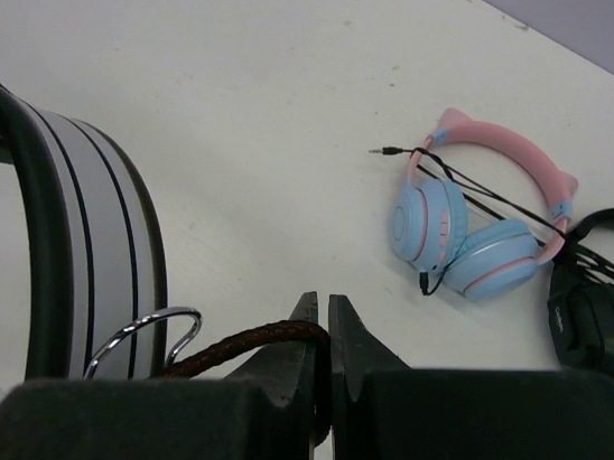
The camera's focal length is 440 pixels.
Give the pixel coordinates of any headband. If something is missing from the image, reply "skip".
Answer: (x=86, y=218)
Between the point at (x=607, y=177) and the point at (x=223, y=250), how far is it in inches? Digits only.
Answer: 17.3
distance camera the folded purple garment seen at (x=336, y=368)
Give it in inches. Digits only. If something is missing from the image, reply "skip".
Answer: skip
